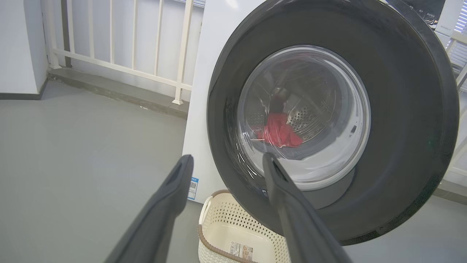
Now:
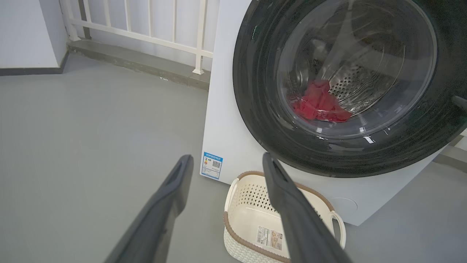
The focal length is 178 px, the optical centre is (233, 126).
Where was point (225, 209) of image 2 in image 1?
[199, 223]
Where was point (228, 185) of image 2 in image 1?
[202, 204]
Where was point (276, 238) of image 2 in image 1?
[247, 252]
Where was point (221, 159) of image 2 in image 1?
[197, 180]
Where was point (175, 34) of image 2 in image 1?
[157, 68]
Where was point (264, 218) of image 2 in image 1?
[236, 234]
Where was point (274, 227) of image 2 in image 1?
[245, 242]
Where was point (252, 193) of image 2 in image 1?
[225, 210]
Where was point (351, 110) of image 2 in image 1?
[302, 138]
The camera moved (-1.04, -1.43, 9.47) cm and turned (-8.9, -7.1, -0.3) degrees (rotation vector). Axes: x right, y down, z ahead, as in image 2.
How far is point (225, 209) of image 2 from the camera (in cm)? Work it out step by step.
Match in image 1: (199, 223)
Lens distortion: small
Without the rotation = (199, 223) rotated by (8.9, 7.1, 0.3) degrees = (223, 188)
Disparity in y = 188 - 209 = -21 px
Pixels from centre = 188 - 126 = 62 px
Depth = (focal length * move down - pixels from centre * move ahead) / disparity = (178 * (-1.43) - 62 * 9.47) / (-21) = (-254.54 - 587.14) / (-21) = -841.68 / (-21) = 40.1 cm
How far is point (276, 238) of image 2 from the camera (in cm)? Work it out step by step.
Match in image 1: (247, 252)
Lens distortion: small
Without the rotation = (247, 252) rotated by (8.9, 7.1, 0.3) degrees = (267, 216)
Disparity in y = 216 - 238 = -22 px
Pixels from centre = 216 - 126 = 90 px
Depth = (focal length * move down - pixels from centre * move ahead) / disparity = (178 * (-1.43) - 90 * 9.47) / (-22) = (-254.54 - 852.3) / (-22) = -1106.84 / (-22) = 50.3 cm
